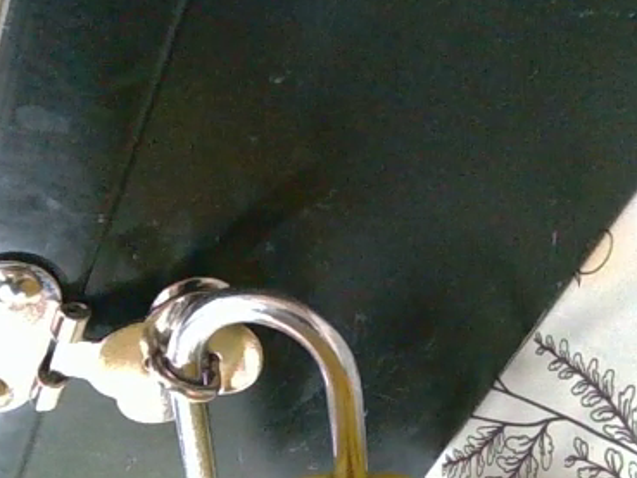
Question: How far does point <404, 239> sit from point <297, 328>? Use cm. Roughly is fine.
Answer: 2 cm

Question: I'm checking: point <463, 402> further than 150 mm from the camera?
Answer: no

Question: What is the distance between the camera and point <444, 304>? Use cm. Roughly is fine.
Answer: 10 cm

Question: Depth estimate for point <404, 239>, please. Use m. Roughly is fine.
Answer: 0.09 m

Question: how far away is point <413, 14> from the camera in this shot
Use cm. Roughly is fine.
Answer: 8 cm

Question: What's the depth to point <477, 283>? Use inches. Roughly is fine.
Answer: 4 in

